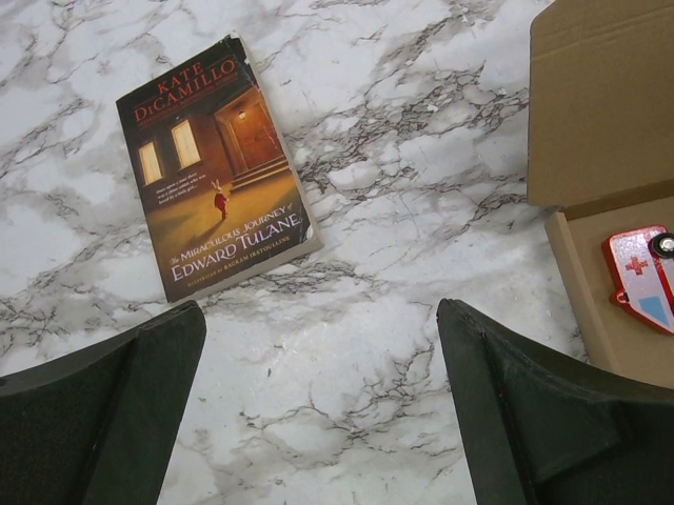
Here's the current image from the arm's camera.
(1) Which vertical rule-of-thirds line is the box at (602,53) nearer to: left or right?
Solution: right
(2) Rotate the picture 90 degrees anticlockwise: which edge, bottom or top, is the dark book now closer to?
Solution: bottom
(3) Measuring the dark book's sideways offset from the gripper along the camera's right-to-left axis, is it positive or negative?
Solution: positive
